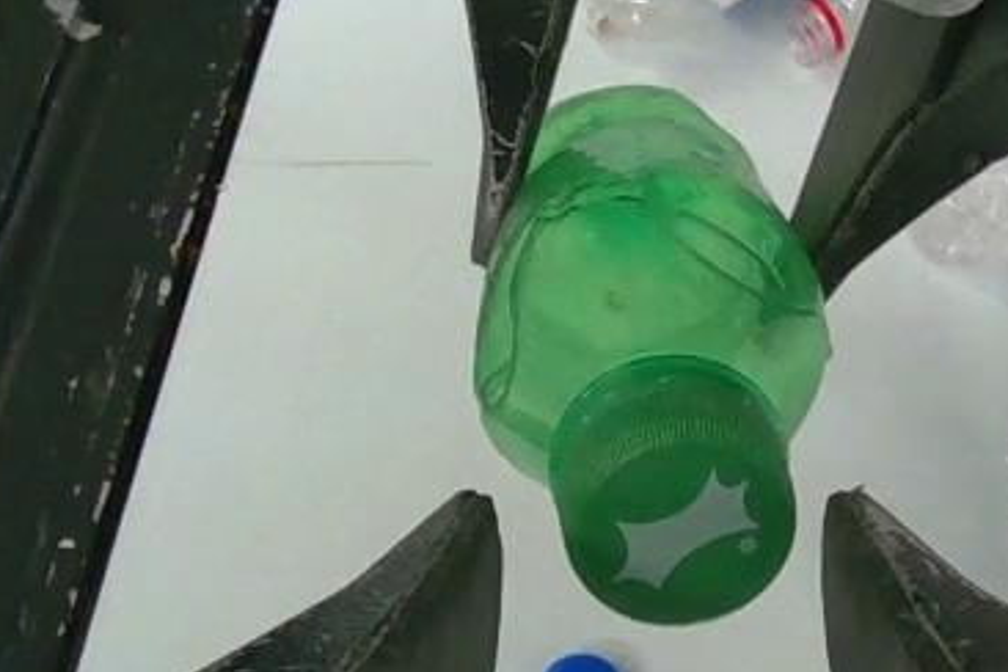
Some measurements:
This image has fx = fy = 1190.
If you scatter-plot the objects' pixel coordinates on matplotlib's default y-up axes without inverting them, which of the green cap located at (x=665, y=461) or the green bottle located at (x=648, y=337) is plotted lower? the green bottle
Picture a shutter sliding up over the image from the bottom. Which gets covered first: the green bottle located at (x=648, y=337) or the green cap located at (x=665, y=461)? the green cap
